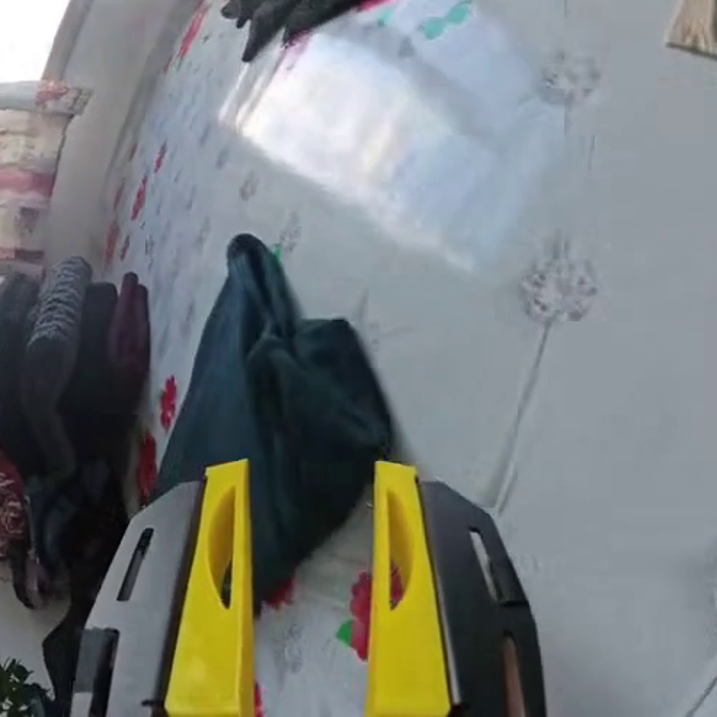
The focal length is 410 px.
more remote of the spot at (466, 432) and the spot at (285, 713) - the spot at (285, 713)
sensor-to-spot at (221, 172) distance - 0.633 m
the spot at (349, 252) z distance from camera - 0.347 m
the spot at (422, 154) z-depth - 0.302 m
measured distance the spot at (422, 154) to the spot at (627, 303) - 0.188 m
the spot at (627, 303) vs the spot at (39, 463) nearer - the spot at (627, 303)
